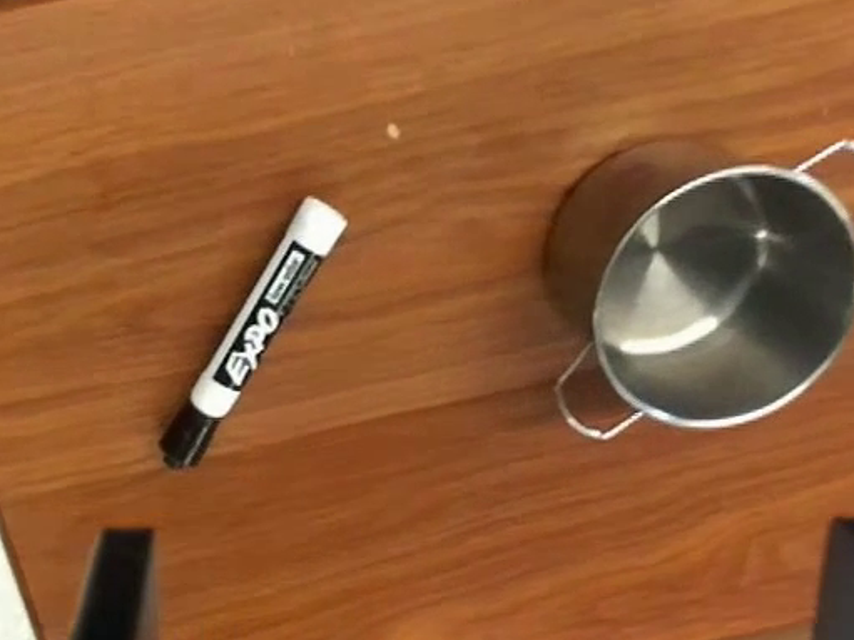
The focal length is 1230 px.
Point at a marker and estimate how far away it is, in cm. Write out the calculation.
Position in the image: (254, 335)
Edge pixels: (167, 464), (329, 205)
Span in the image = √((329 − 167)² + (464 − 205)²) = 305 px
True span ≈ 12.4 cm
Distance from the camera = focal length × true span / span in the image = 1230 × 12.4 / 305 = 50.0 cm
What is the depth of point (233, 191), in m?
0.461
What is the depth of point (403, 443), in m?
0.510
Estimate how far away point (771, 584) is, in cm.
55.1
